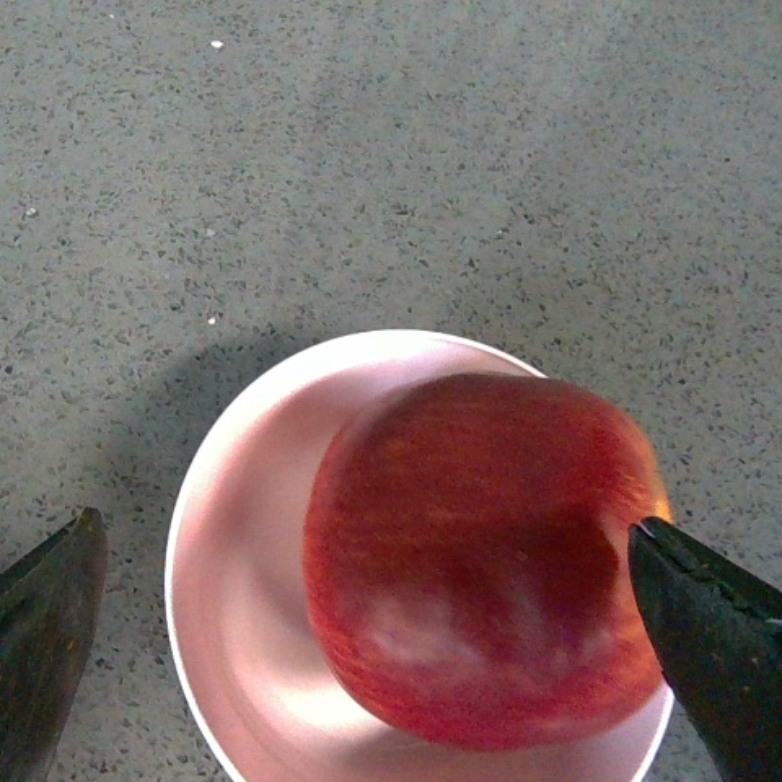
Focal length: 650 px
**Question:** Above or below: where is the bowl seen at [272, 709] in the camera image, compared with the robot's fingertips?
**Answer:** Below

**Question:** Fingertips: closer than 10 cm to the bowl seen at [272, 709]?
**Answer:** Yes

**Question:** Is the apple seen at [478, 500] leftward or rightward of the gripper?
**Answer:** Right

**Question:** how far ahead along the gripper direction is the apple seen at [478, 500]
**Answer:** 0.009 m

